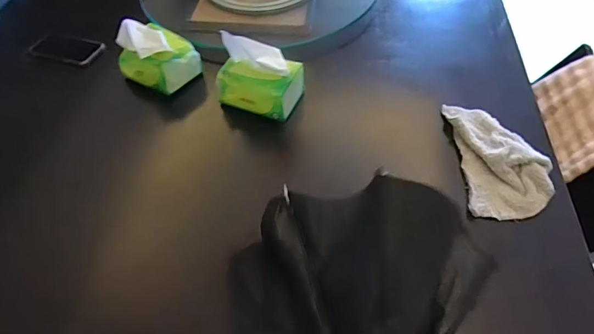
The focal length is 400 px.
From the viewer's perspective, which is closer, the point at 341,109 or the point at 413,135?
the point at 413,135

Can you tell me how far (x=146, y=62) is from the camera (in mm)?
768

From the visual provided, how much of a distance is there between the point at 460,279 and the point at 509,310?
0.221 meters

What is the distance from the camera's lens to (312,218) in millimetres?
393

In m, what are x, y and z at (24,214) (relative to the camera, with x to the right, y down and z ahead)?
(-0.831, 0.145, 1.230)

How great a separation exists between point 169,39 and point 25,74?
2.183ft

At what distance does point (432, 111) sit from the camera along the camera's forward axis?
755 mm

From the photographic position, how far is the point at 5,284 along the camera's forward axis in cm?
121.6

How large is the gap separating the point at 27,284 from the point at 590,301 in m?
1.460

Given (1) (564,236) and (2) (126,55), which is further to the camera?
(2) (126,55)

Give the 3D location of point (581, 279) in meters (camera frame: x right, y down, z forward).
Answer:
(0.372, 0.148, 0.527)

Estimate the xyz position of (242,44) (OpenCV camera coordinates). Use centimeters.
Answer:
(-9.1, -20.5, 67.4)

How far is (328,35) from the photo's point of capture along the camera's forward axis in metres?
0.903

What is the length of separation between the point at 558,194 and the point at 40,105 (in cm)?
132.4

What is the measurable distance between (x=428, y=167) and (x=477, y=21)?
1.543 feet

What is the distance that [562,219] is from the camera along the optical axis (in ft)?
1.933

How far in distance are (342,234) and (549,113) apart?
2.306 feet

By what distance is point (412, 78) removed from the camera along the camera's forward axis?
832 mm

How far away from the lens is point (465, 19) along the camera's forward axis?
94.6cm

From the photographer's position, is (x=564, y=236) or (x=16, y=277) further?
(x=16, y=277)

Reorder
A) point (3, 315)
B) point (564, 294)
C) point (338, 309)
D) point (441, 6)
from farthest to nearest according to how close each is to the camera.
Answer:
point (3, 315) → point (441, 6) → point (564, 294) → point (338, 309)

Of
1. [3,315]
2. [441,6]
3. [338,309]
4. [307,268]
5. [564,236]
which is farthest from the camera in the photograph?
[3,315]

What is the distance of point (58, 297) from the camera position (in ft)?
4.457
